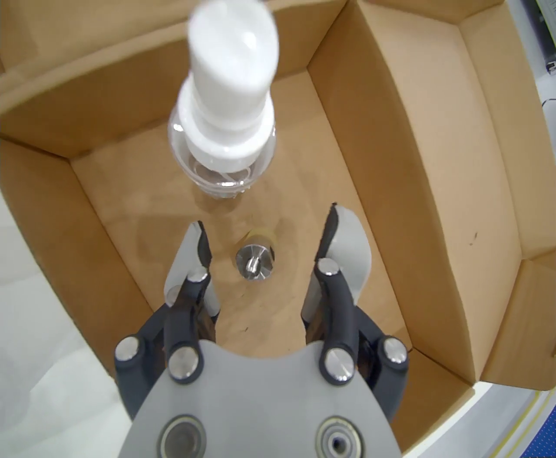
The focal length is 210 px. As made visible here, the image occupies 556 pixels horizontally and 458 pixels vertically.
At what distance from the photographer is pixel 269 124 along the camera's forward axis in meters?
0.060

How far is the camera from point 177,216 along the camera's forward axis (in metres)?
0.159

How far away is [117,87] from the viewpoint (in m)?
0.107

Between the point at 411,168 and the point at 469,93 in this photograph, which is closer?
the point at 411,168

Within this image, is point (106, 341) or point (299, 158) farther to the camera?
point (299, 158)

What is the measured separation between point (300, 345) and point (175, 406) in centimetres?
16.4

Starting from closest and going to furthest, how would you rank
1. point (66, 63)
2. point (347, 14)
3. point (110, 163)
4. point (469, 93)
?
point (66, 63)
point (347, 14)
point (110, 163)
point (469, 93)

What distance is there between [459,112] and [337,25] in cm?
13.1

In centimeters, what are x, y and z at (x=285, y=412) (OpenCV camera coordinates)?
(0.3, 4.7, 4.7)

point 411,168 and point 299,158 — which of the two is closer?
point 411,168

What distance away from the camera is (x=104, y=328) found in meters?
0.106

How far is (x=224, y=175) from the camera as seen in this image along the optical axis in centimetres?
7.4

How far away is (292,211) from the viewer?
0.180 m

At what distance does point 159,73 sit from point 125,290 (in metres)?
0.137

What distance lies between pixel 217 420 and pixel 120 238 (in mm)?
147

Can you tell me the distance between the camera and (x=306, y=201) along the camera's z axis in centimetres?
18.3

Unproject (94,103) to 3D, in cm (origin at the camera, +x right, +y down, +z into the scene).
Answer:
(-9.7, -6.4, 10.9)

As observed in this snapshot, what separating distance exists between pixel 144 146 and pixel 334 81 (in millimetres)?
153

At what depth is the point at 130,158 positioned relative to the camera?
15.0 centimetres

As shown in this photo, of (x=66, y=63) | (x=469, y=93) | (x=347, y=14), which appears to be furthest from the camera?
(x=469, y=93)

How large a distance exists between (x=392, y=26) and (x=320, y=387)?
20.1 cm

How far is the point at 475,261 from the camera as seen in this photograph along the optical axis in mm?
160

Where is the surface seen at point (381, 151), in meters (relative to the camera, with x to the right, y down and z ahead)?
(0.081, -0.050, 0.151)
